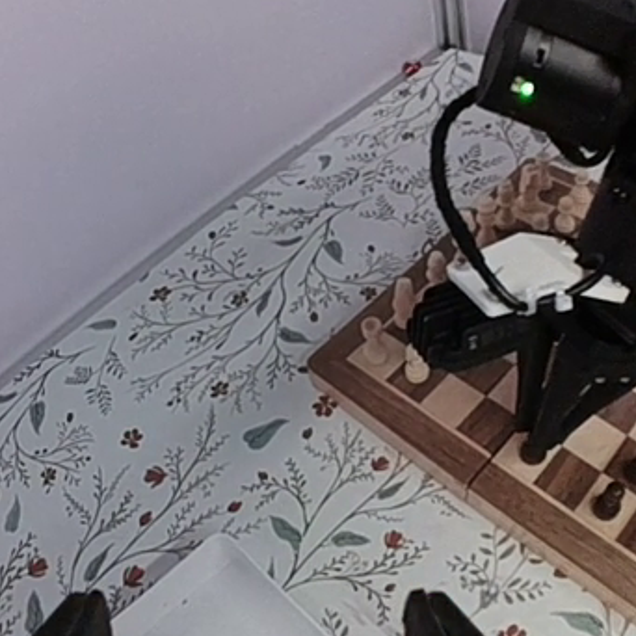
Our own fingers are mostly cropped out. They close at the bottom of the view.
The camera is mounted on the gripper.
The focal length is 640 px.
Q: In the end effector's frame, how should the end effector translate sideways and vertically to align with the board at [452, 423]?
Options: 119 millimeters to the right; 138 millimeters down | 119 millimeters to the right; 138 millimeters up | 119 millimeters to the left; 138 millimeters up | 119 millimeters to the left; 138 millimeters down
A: 119 millimeters to the right; 138 millimeters down
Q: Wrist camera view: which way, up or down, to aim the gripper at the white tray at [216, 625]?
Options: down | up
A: down
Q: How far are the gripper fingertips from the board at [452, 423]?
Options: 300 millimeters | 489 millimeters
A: 300 millimeters
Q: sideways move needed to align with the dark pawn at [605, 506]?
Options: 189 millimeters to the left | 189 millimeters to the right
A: 189 millimeters to the right
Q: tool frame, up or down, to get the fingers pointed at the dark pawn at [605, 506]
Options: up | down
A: down
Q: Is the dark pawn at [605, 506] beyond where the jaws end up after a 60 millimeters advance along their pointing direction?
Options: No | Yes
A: Yes
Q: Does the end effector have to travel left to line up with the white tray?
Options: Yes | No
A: Yes
